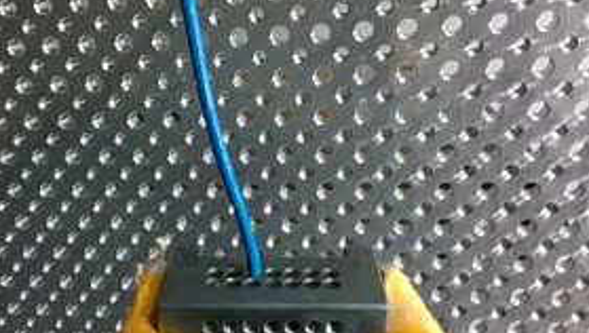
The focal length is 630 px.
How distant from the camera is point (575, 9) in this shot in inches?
11.41

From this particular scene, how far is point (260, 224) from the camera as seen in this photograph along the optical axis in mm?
348

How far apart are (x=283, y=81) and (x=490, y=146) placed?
0.11 m

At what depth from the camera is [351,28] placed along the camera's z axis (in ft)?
1.00

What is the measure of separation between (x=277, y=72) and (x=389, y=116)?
0.195ft

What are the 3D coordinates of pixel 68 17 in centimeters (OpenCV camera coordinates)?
(-11.4, -7.5, 32.2)

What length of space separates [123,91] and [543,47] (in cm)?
20.5

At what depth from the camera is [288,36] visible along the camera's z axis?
31.2cm

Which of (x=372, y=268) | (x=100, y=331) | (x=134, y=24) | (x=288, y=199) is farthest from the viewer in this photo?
(x=100, y=331)

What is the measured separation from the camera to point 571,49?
0.973 ft

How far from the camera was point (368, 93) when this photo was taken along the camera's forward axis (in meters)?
0.31

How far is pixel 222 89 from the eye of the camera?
12.74 inches

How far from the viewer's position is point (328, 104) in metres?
0.32

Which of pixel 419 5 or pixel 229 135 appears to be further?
pixel 229 135

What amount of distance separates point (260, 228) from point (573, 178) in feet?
0.52

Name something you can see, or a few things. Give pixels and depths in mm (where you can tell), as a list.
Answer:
- black perforated connector [273, 302]: 110 mm
- blue cable [216, 125]

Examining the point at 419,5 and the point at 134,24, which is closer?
the point at 419,5

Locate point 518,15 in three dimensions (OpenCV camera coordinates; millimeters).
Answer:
(99, -67, 294)
